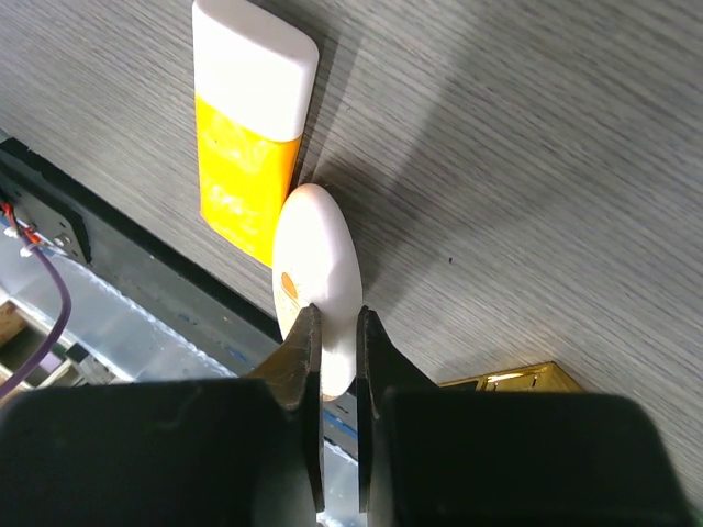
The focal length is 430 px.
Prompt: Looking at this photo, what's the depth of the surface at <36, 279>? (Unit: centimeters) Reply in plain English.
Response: From the lens, the surface at <36, 279> is about 52.1 cm away.

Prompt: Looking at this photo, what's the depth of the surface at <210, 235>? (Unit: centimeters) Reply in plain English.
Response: From the lens, the surface at <210, 235> is about 22.6 cm away.

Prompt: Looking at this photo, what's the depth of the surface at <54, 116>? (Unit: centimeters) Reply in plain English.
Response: From the lens, the surface at <54, 116> is about 22.2 cm away.

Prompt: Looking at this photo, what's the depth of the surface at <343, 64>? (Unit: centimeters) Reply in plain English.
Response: From the lens, the surface at <343, 64> is about 11.8 cm away.

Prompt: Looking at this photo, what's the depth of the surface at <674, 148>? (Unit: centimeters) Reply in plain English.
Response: From the lens, the surface at <674, 148> is about 9.2 cm away.

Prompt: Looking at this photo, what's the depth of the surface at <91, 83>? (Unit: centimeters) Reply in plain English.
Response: From the lens, the surface at <91, 83> is about 18.4 cm away.

